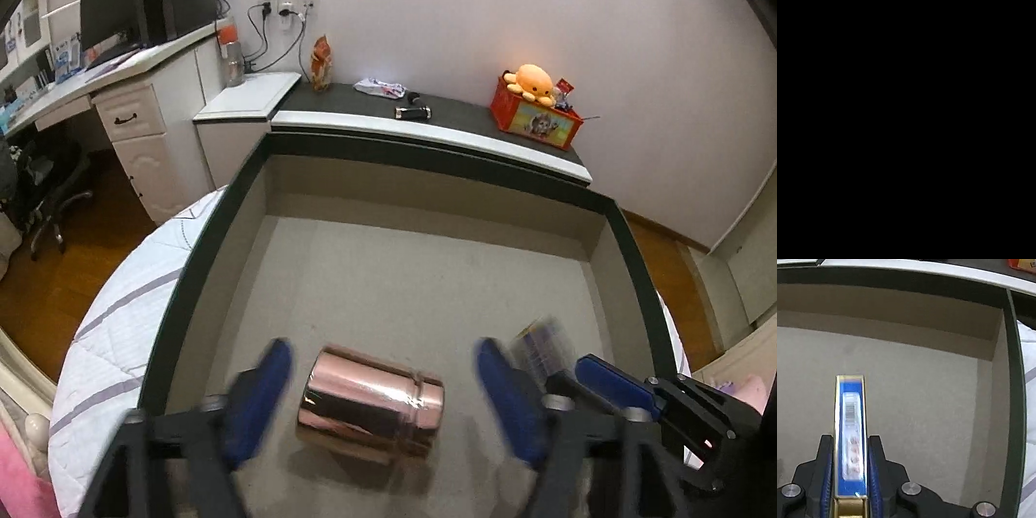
3D dist the spot at (830, 466) to the blue-and-gold pack seen at (851, 428):
0.9 in
3D dist the spot at (910, 264) to the spot at (854, 500):
36.9 in
3D dist the spot at (864, 428) to the spot at (950, 387):
3.7 in
3D dist the spot at (1026, 508) to the spot at (888, 512):
4.4 in
deeper of the blue-and-gold pack seen at (851, 428) and the spot at (1026, 508):
The spot at (1026, 508)
the spot at (910, 264) vs the spot at (854, 500) nearer camera:
The spot at (854, 500)
the spot at (888, 512) z-depth:
2.8 in
